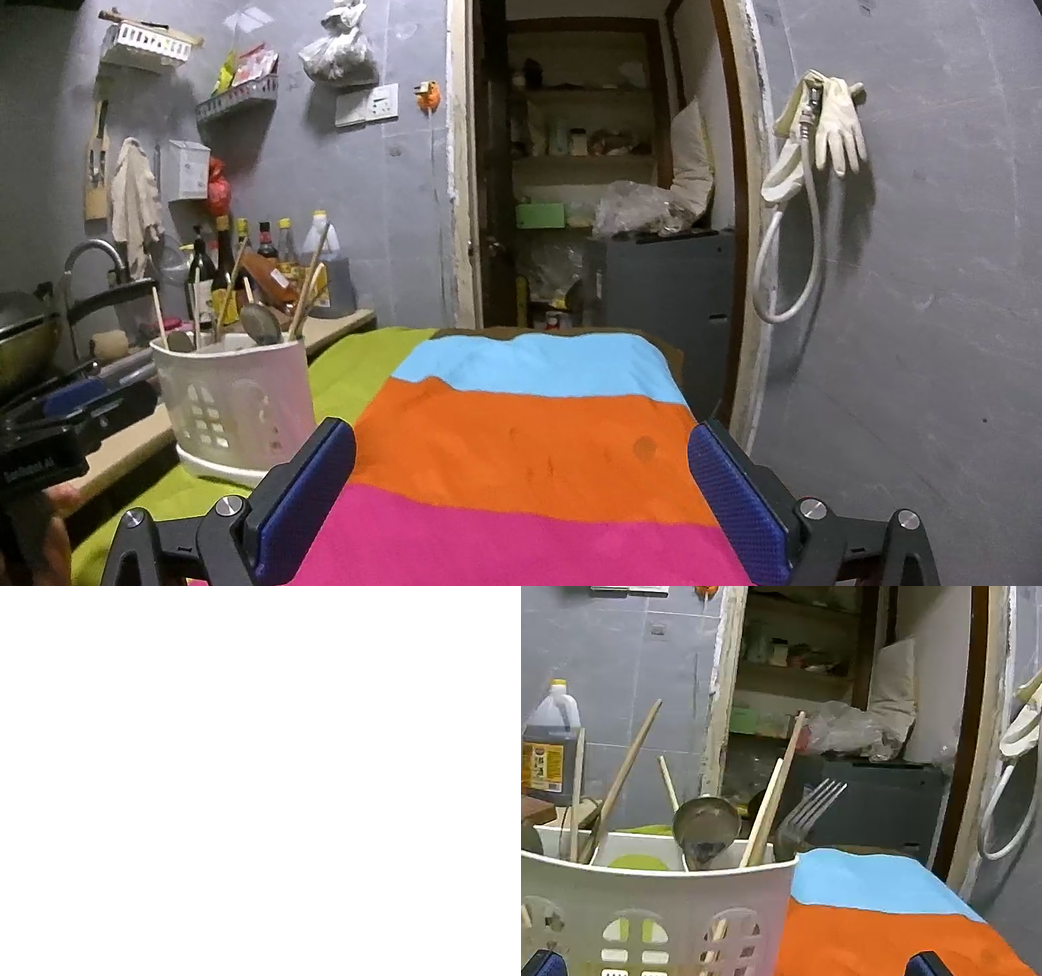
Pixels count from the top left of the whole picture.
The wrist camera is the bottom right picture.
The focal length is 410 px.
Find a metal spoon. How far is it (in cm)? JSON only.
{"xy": [707, 826], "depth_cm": 24.9}
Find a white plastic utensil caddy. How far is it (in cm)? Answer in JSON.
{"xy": [637, 941], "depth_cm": 20.6}
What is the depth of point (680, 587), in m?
0.742
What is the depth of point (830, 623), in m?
1.978
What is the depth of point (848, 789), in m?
1.273
